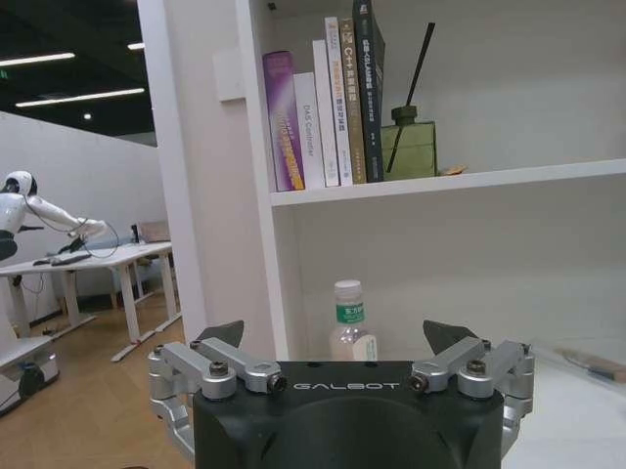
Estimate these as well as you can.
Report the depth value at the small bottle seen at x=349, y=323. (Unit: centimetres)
56.1 centimetres, roughly.
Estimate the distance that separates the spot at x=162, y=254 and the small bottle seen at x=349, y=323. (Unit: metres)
It's about 3.341 metres.
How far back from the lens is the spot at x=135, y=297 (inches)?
I'd estimate 176.6 inches.
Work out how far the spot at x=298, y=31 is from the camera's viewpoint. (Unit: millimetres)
About 718 millimetres.
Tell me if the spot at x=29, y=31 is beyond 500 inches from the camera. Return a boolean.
False
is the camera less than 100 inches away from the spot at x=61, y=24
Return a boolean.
False
